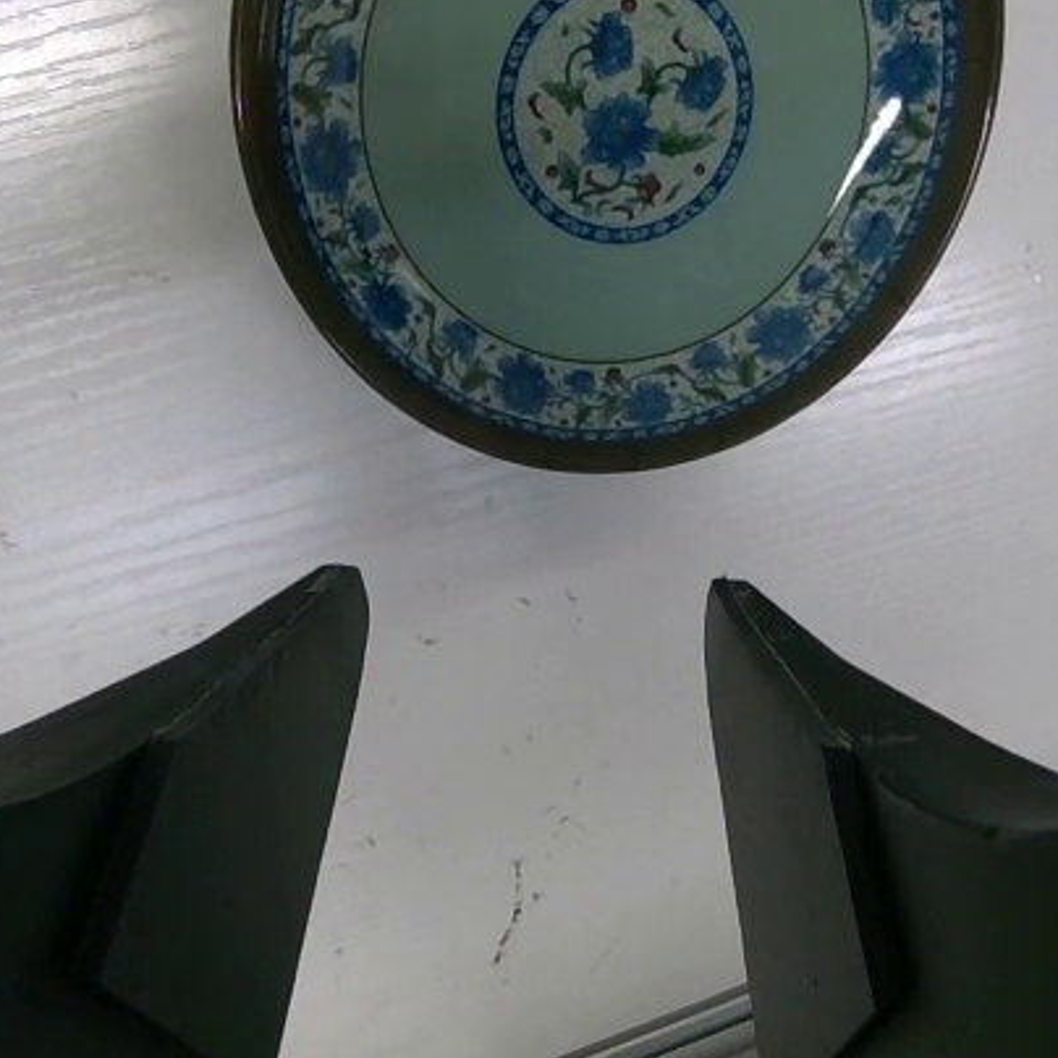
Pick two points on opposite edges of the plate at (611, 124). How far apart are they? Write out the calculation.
True size ≈ 14.6 cm
Edges: (244, 157), (978, 157)
Size in pixels = 978 - 244 = 734 px
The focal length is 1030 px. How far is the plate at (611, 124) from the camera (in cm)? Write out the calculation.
Distance = focal length · true size / size in pixels = 1030 · 14.6 / 734 = 20.5 cm
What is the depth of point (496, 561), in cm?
24.4
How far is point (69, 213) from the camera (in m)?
0.19
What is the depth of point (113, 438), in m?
0.21
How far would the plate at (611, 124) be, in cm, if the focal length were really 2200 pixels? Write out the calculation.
Distance = focal length · true size / size in pixels = 2200 · 14.6 / 734 = 43.8 cm
